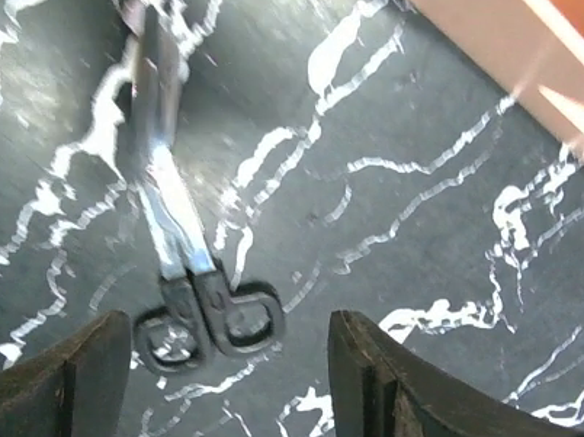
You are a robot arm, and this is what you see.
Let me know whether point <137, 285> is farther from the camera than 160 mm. Yes.
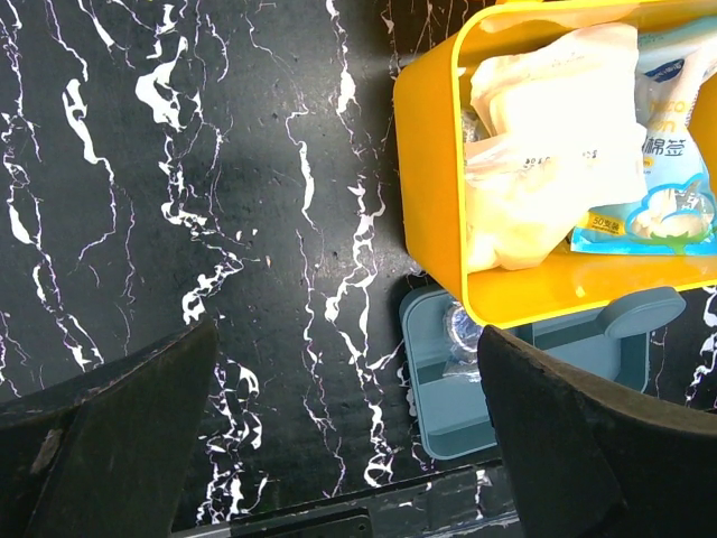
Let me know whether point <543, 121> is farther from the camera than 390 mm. No.
